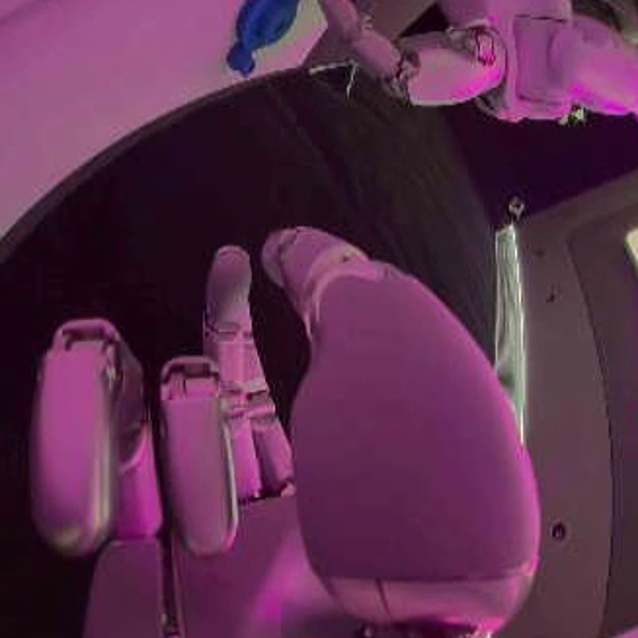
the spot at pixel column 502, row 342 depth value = 172.2 cm
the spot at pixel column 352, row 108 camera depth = 104.8 cm
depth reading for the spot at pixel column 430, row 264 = 119.2 cm
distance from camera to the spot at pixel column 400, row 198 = 113.7 cm
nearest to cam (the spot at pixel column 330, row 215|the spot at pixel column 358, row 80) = the spot at pixel column 330, row 215
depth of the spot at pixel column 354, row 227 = 87.5 cm
